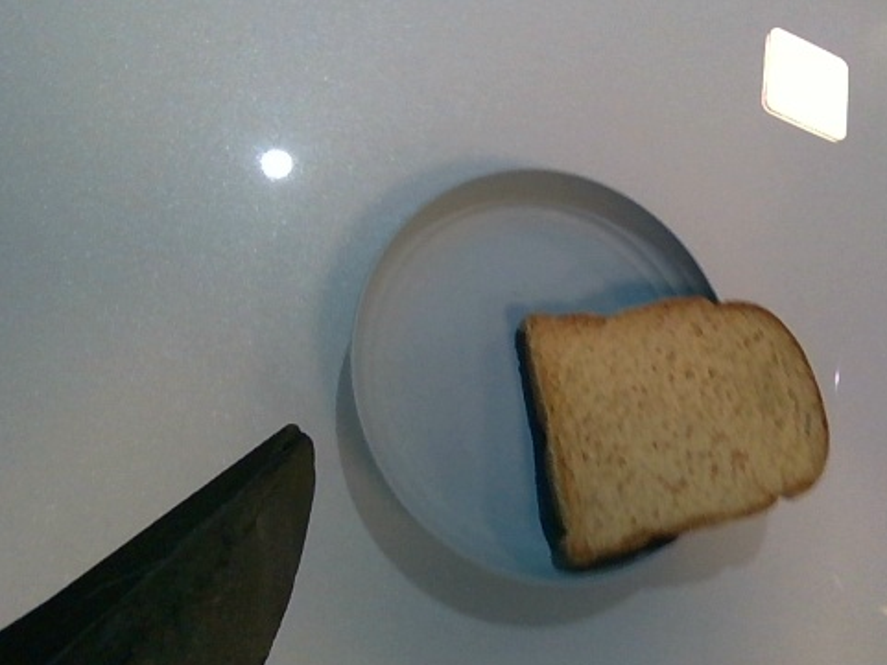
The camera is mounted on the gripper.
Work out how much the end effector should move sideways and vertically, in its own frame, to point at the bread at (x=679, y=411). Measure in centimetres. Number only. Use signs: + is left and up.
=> -5.5, -14.9
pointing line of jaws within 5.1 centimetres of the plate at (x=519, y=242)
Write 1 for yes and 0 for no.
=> 0
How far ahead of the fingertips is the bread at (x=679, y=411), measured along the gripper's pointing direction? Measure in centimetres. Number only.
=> 19.8
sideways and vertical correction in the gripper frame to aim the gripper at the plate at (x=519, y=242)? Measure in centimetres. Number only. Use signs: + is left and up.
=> 2.2, -9.3
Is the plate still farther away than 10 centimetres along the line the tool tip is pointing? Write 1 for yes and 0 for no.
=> 1
